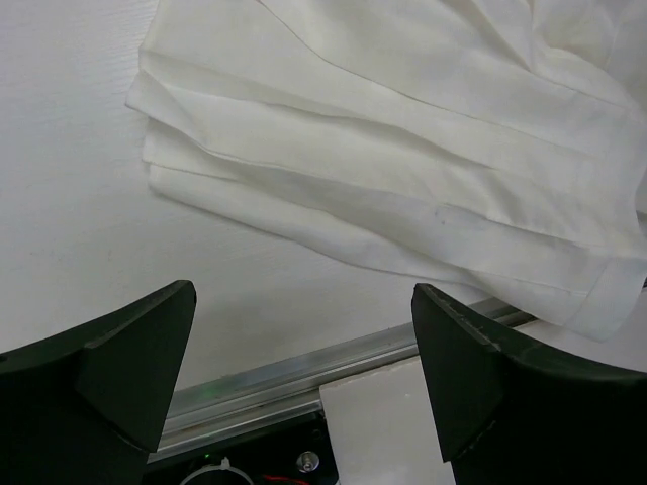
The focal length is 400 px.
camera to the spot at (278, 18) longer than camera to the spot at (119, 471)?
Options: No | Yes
Yes

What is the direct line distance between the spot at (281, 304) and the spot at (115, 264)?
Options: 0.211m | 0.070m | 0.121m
0.121m

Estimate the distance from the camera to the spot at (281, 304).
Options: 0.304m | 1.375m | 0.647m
0.304m

